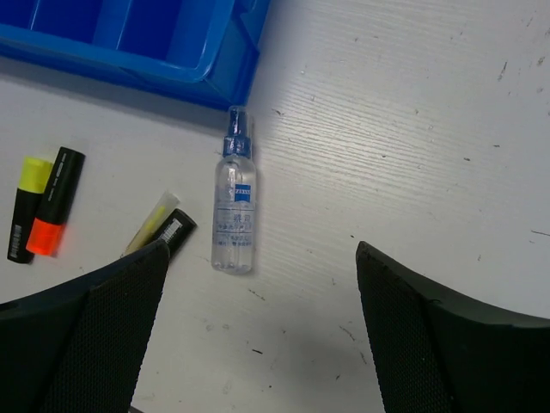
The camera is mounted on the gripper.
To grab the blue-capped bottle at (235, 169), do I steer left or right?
Easy: left.
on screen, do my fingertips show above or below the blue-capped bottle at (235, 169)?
In the picture, the fingertips are below the blue-capped bottle at (235, 169).
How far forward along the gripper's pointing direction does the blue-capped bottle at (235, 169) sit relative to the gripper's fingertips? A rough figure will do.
11 centimetres along the approach axis.
